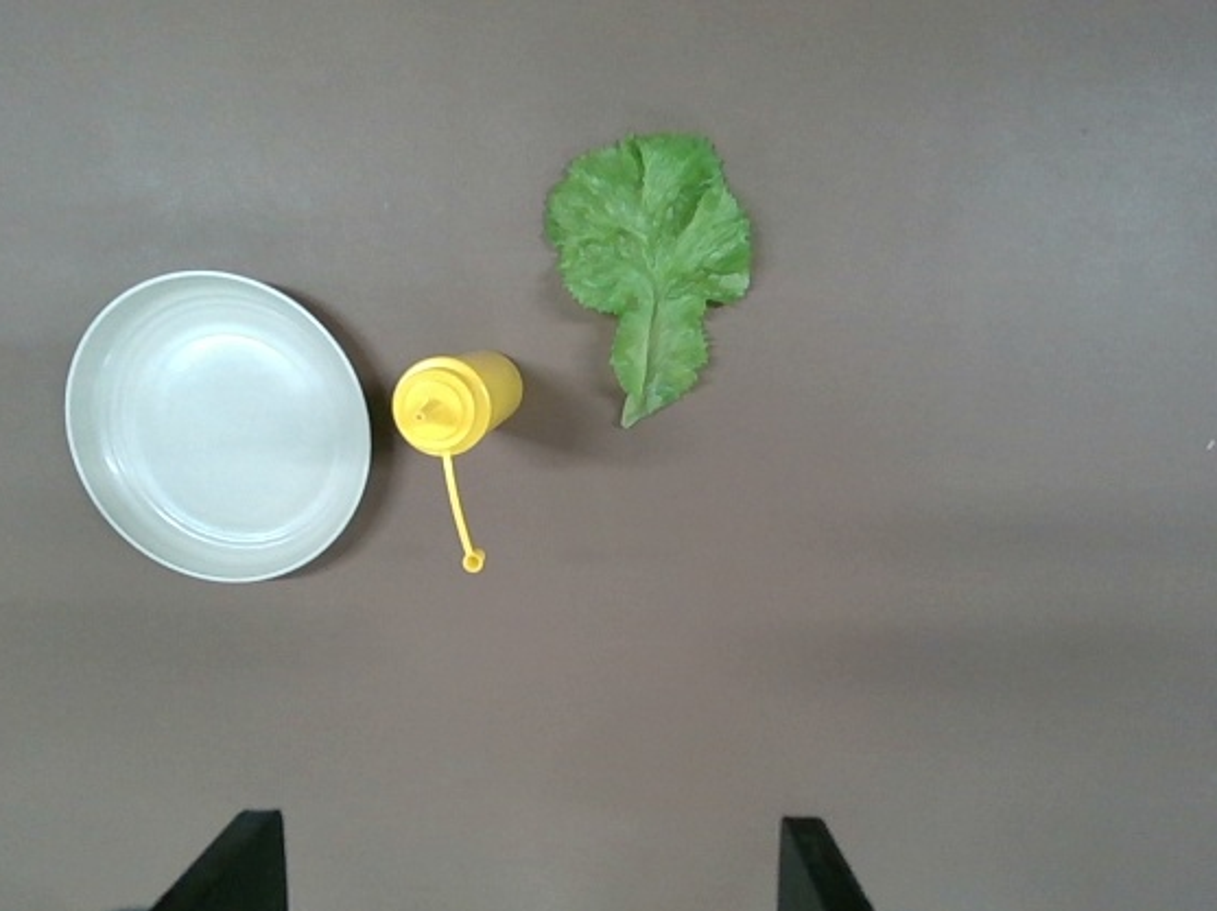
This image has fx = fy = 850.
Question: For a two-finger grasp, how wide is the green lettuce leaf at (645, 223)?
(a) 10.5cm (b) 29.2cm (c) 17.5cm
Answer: a

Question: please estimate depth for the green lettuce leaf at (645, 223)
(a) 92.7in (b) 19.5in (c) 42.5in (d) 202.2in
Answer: b

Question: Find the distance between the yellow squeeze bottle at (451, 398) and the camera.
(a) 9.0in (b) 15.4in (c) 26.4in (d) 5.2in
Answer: b

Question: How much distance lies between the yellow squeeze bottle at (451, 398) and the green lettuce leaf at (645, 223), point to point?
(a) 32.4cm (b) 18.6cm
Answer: b

